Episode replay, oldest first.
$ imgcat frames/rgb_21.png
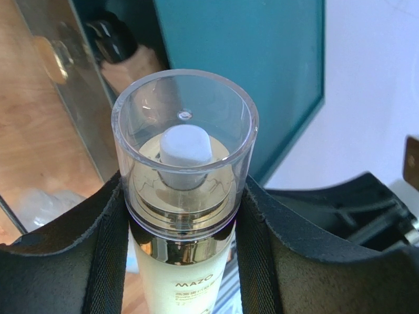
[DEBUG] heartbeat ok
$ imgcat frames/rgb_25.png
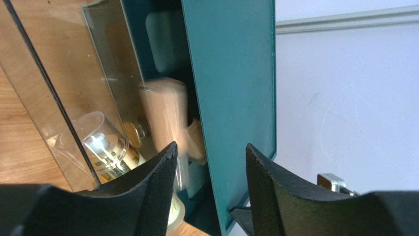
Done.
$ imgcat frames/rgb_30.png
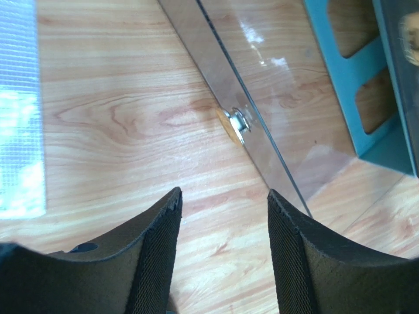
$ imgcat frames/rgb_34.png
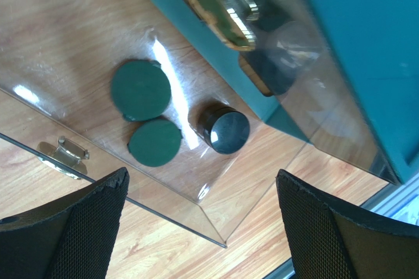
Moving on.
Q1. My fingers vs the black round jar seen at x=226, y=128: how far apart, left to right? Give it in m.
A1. Right by 0.022 meters.

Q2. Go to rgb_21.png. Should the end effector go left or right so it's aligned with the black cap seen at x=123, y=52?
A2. Left.

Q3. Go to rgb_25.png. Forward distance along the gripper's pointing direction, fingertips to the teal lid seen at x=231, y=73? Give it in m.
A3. Roughly 0.130 meters.

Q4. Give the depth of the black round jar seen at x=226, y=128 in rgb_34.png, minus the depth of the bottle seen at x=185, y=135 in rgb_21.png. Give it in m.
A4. 0.137 meters.

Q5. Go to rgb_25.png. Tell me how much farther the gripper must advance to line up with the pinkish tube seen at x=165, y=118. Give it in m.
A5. Roughly 0.071 meters.

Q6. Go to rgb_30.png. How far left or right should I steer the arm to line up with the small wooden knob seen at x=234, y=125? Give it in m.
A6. Right by 0.007 meters.

